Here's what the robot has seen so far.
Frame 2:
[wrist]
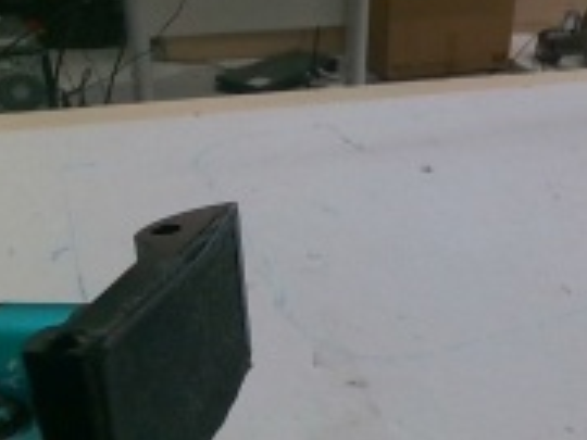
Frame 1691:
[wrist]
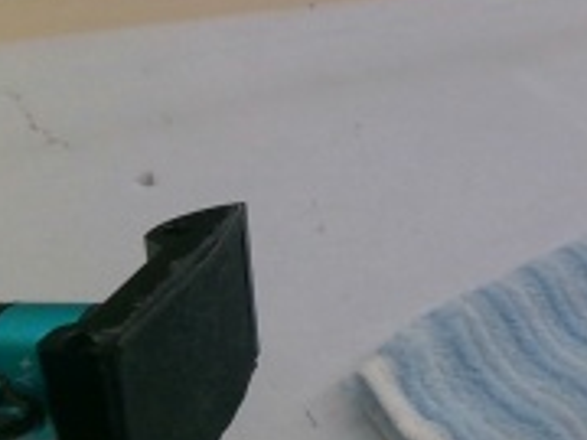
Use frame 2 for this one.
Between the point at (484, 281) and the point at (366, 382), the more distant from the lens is the point at (484, 281).
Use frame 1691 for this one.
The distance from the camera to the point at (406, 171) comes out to 27 cm.
